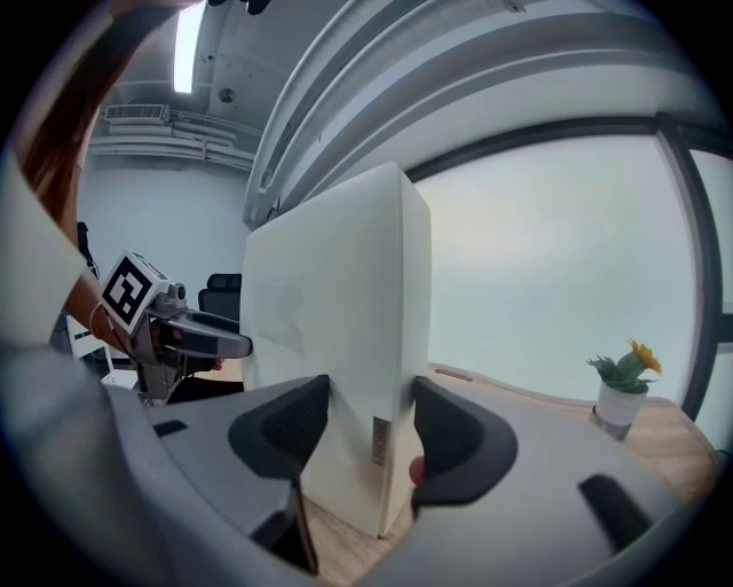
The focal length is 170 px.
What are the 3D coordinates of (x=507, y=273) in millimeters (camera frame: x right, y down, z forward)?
(634, -84, 653)

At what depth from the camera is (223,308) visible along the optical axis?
4.260 feet

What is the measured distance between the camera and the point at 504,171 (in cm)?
61.9

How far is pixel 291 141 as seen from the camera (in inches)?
37.14

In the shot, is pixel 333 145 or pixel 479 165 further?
pixel 333 145

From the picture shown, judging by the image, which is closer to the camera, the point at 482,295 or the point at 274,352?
the point at 274,352

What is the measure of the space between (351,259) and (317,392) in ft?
0.260

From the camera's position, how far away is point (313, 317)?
112 mm

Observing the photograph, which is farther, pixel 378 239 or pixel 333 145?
pixel 333 145

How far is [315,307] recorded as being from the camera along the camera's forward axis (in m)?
0.111

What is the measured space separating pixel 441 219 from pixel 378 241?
0.995 meters

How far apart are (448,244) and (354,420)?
96.9 centimetres

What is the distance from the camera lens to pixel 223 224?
1.916m

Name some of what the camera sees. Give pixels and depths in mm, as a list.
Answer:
- box (344,310): 101 mm

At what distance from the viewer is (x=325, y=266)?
0.352 ft

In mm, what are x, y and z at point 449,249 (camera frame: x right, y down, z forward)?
(448, -233, 877)

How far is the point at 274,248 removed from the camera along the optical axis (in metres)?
0.137

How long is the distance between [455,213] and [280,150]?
9.305 ft
